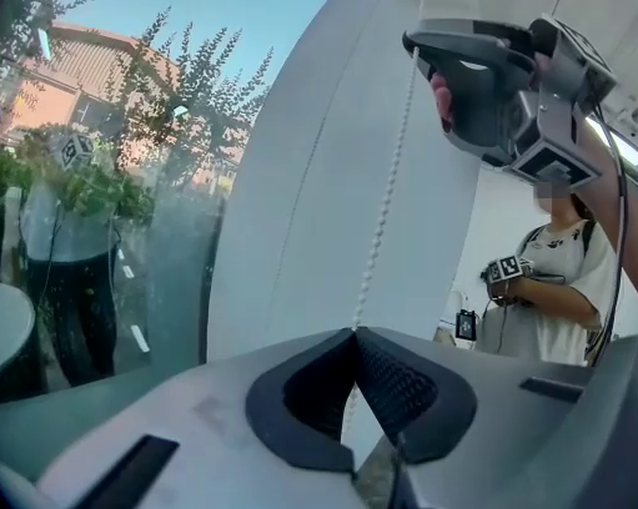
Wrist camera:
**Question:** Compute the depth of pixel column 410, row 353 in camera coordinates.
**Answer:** About 0.069 m

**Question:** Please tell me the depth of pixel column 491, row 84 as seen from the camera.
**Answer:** About 0.079 m

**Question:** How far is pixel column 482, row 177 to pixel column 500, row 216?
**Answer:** About 0.574 m

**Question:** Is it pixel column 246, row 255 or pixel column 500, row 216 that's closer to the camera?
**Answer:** Pixel column 246, row 255

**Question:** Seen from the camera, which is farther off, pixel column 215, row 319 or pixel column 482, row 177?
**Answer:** Pixel column 482, row 177

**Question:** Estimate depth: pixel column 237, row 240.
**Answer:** About 0.319 m

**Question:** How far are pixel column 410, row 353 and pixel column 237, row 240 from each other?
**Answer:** About 0.313 m

